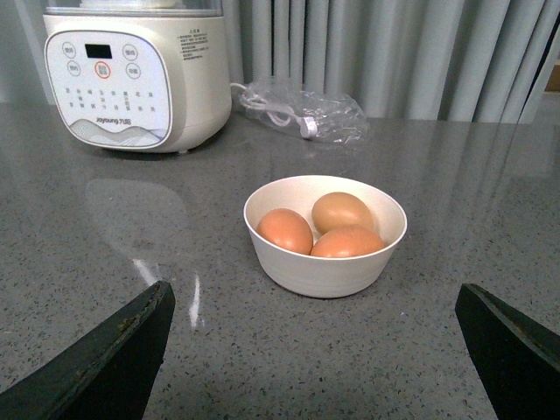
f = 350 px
Point to a matt cream bowl, then give the depth in cm. Answer: (325, 268), 21.7 cm
Estimate the distance from the camera to the point at (317, 221). Use cm. Just the number. Answer: 28.9
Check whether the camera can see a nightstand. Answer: No
The point at (450, 108): more than 50 cm from the lens or not? Answer: Yes
